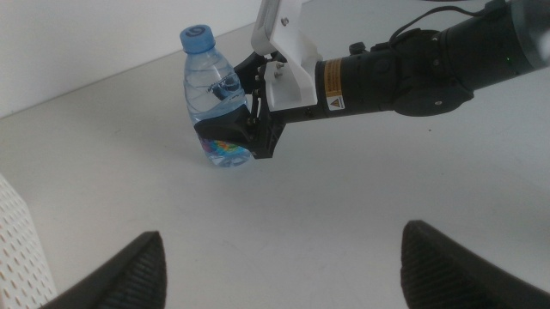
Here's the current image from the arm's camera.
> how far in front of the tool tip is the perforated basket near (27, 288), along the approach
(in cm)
Roughly 17.8cm.
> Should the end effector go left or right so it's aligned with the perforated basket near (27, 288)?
From what I can see, left.
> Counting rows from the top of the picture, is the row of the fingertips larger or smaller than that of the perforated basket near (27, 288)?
The row number is smaller for the fingertips.
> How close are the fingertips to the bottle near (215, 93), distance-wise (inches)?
I'd put it at 11.7in.
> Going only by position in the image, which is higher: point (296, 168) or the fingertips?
Point (296, 168) is higher in the image.
